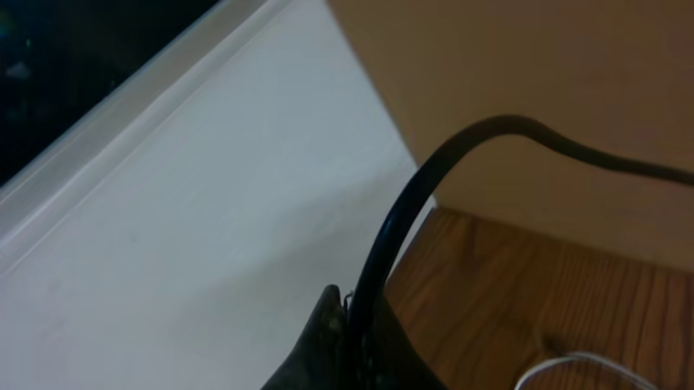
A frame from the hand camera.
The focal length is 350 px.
> Which of these two is further from the camera: the surface at <76, 225>, the surface at <346, 223>?
the surface at <346, 223>
> Which of these two is further from the camera: the surface at <272, 156>, the surface at <342, 273>?
the surface at <342, 273>
> Which of these two is further from the camera: the surface at <582, 43>, the surface at <550, 235>?
the surface at <550, 235>
> Does the gap between the lens and the surface at <203, 145> exceed 5 in? Reply YES or NO.
YES
> The surface at <203, 145> is how far from the surface at <550, 235>? Round it.
16 in
